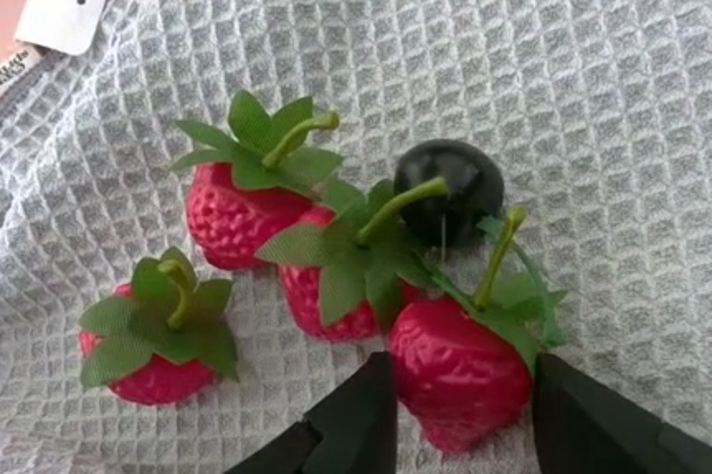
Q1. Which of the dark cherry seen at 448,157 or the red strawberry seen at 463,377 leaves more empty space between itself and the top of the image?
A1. The red strawberry.

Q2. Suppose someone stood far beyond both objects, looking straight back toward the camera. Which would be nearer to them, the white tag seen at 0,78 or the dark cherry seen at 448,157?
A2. The white tag.

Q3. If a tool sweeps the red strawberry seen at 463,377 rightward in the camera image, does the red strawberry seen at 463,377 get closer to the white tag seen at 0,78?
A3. No.

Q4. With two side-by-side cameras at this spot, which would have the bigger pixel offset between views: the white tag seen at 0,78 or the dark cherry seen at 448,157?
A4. The dark cherry.

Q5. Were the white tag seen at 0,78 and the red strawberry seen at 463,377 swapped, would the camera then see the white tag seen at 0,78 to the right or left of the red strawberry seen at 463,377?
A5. Right.

